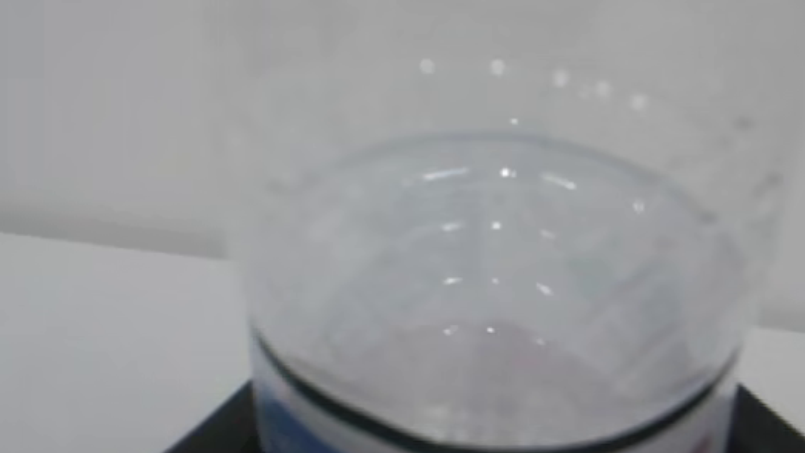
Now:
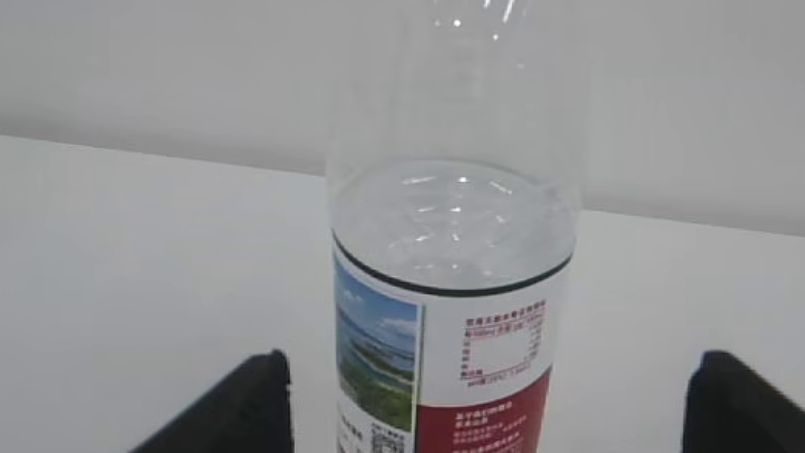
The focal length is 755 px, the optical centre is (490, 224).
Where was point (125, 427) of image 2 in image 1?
out of view
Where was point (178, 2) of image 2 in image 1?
[129, 75]
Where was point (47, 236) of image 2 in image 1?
out of view
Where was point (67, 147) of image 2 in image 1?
[2, 240]
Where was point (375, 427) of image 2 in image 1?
out of view
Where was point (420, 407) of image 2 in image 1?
out of view
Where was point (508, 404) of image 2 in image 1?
out of view
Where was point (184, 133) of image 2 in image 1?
[140, 220]
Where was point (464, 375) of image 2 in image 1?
out of view
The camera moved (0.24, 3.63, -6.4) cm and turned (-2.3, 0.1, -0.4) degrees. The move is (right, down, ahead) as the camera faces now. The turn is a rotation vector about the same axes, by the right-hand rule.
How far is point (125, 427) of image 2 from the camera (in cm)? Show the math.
Match in image 1: out of view, so can't triangulate
Depth ≈ 28.0 cm
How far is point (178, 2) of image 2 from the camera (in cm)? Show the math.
Match in image 1: (129, 75)
Lens distortion: small
With the camera's turn undone = (129, 75) rotated by (2.3, -0.1, 0.4) degrees = (125, 41)
Disparity in x = 125 - 178 = -53 px
Pixels from centre = 125 - 490 = -365 px
Depth = (focal length · move right - pixels from centre · move ahead) / disparity = (755 · 0.24 - (-365) · (-6.4)) / (-53) = (181.2 - 2336) / (-53) = -2154.8 / (-53) = 40.7 cm
